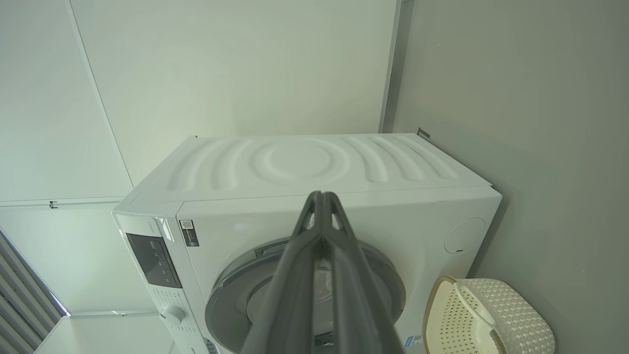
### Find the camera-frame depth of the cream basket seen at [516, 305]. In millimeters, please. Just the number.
458

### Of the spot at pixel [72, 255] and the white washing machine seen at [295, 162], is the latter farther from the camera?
no

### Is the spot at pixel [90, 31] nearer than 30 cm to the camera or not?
no

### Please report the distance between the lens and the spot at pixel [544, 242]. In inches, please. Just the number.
16

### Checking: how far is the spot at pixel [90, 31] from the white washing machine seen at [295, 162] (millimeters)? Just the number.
826

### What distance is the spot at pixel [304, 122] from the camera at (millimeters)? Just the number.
968

